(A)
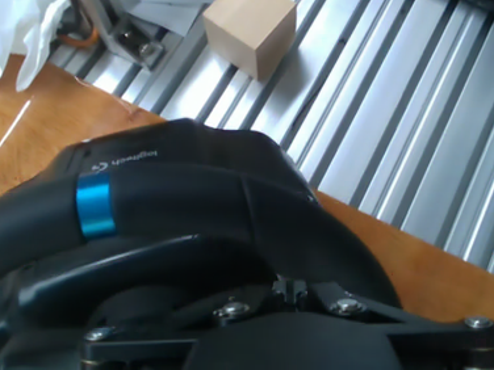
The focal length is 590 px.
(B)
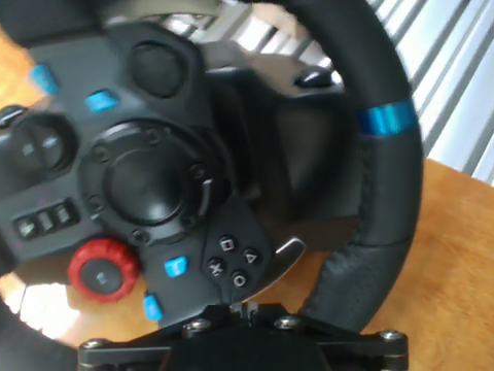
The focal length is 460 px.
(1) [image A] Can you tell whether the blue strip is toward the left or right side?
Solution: left
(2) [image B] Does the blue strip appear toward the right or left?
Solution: right
